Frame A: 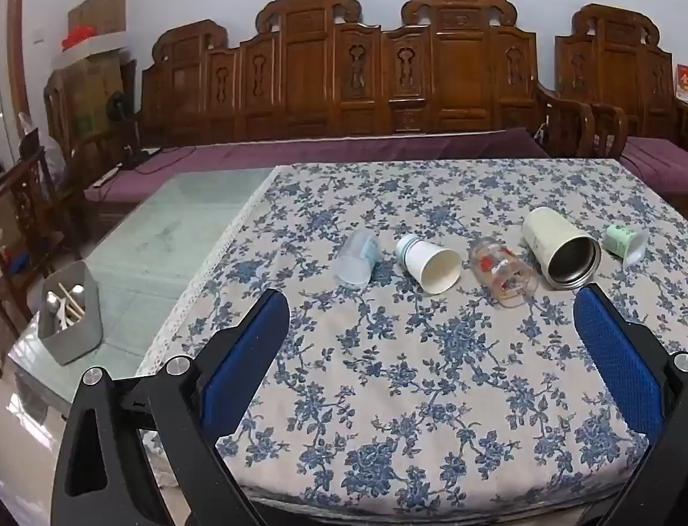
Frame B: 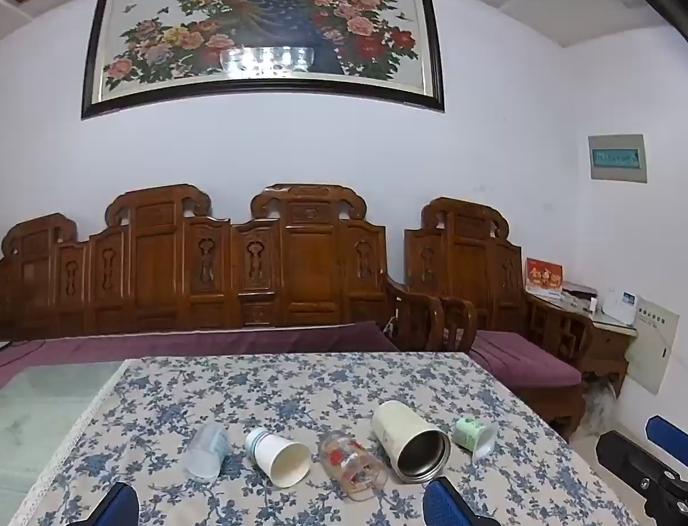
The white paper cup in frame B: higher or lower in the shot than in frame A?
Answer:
lower
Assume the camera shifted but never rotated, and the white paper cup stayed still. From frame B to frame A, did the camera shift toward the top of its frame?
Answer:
no
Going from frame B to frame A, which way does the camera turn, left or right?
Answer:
left
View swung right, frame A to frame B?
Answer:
yes
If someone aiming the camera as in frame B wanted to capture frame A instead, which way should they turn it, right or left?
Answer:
left
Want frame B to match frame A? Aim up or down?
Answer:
down
